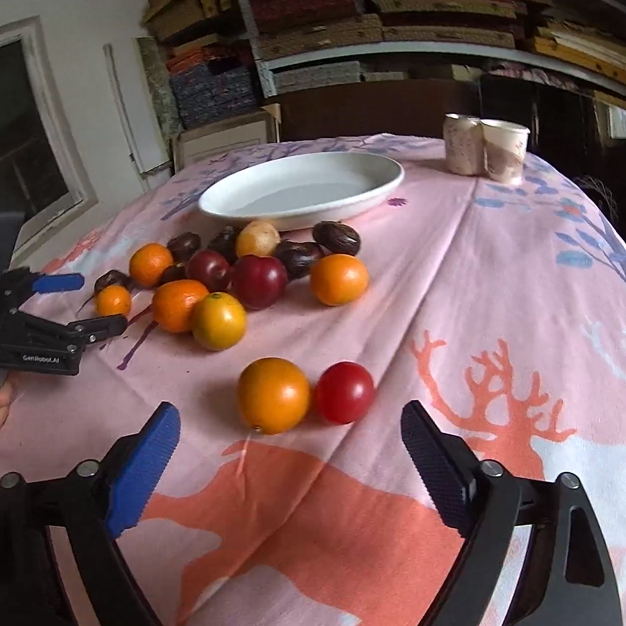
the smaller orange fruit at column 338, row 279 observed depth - 20 cm.
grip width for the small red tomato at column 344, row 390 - 3 cm.
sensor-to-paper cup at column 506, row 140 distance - 28 cm.
